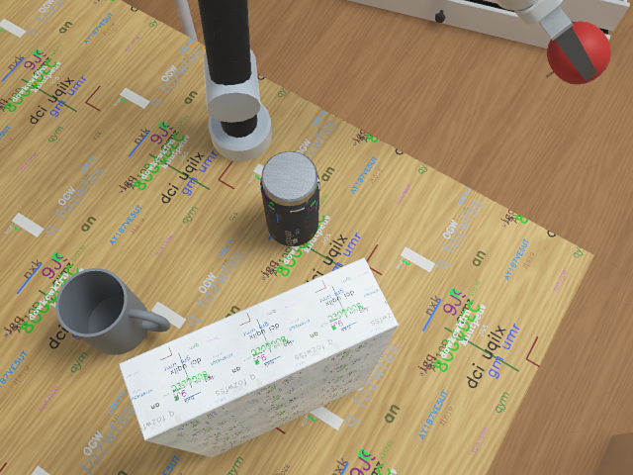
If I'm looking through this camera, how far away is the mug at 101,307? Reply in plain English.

Roughly 75.5 cm.

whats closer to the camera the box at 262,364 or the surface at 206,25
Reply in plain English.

the box at 262,364

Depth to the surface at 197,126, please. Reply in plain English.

84.7 cm, roughly.

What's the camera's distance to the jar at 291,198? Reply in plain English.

About 66.2 cm from the camera.

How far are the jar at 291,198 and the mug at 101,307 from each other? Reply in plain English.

Estimated: 27.4 cm.

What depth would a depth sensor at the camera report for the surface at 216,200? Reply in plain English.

80.9 cm.

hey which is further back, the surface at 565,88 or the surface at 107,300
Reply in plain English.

The farther one is the surface at 565,88.

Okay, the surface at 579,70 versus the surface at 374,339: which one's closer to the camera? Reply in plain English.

The surface at 374,339 is closer to the camera.

